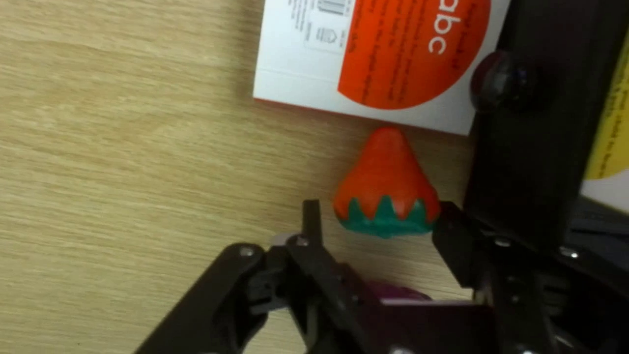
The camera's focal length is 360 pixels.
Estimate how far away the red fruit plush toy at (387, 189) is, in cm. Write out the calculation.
Physical size ≈ 4.2 cm
Opposite edges: (337, 218), (422, 170)
Apparent size = sqrt((422 - 337)^2 + (218 - 170)^2) = 98 px
Depth = focal length * physical size / apparent size = 360 * 4.2 / 98 = 15.4 cm
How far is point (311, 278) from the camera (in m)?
0.10
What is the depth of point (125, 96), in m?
0.16
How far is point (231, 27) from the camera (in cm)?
16.1
